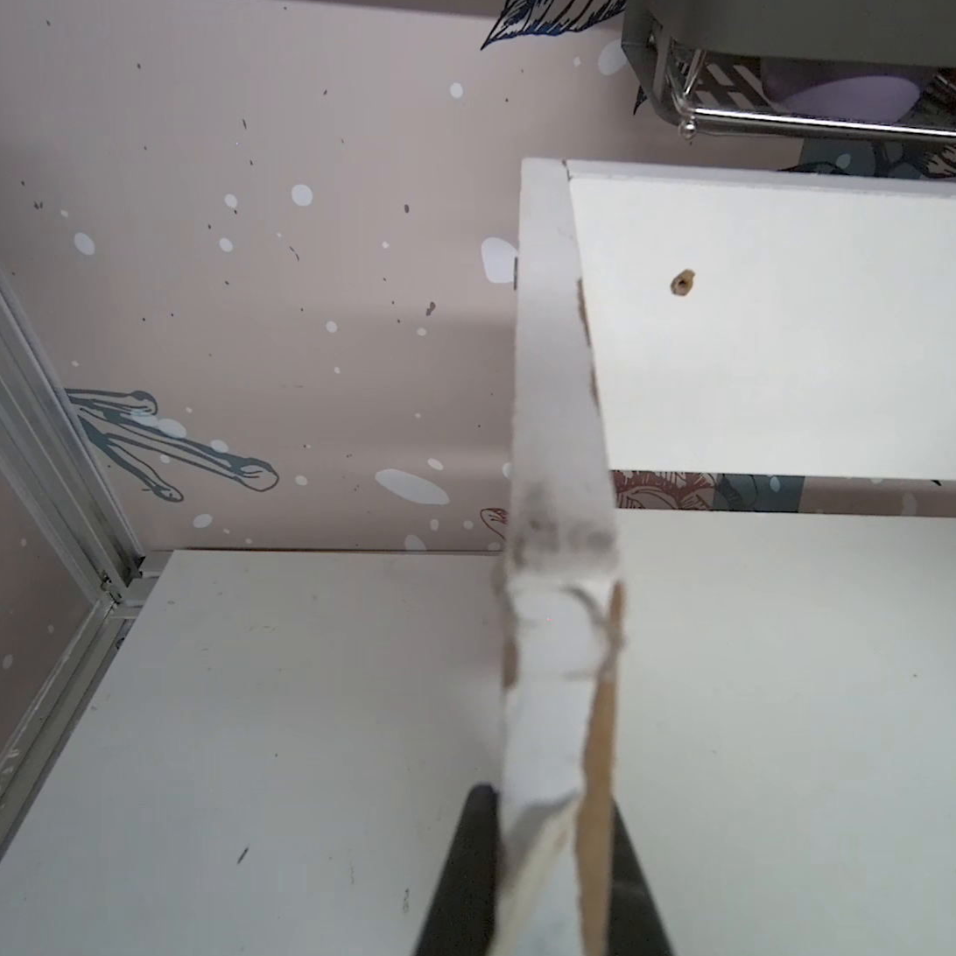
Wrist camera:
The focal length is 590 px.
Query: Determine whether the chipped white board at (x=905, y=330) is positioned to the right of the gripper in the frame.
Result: Yes
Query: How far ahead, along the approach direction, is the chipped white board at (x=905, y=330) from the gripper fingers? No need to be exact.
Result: Roughly 9 centimetres ahead of the tips.
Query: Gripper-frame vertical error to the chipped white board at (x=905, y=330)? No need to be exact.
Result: It's 5 centimetres up in the gripper's frame.
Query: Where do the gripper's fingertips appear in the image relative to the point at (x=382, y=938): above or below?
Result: The gripper's fingertips appear above the point at (x=382, y=938) in the image.
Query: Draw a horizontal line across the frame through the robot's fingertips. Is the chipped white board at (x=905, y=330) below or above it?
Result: In the frame, the chipped white board at (x=905, y=330) is above the robot's fingertips.
